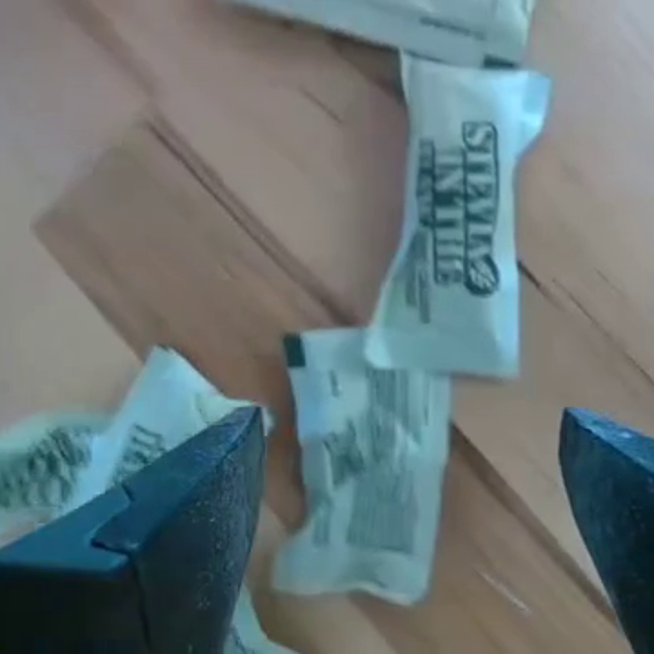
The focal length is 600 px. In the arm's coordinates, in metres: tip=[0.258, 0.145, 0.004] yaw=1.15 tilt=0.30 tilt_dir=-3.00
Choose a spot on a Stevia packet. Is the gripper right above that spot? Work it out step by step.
Stevia packet: pixel (366, 462)
Spot straight below the gripper: (424, 411)
Error right in the image ≈ -0.013 m
Error up in the image ≈ -0.011 m
Image right, in the arm's axes = (cos(yaw), sin(yaw)) = (cos(1.15), sin(1.15)) = (0.408, 0.913)
Image up, in the arm's axes = (-sin(yaw), cos(yaw)) = (-0.913, 0.408)
Move = error right * image right + error up * image up = -0.013 * (0.408, 0.913) + (-0.011) * (-0.913, 0.408) = (0.005, -0.016) m
Goal = tip + move = (0.258, 0.145) + (0.005, -0.016) = (0.263, 0.129) m
Distance to move = sqrt(0.005^2 + (-0.016)^2) = 0.017 m
Lined up (within 0.02 m)? 0.017 < 0.02, so yes
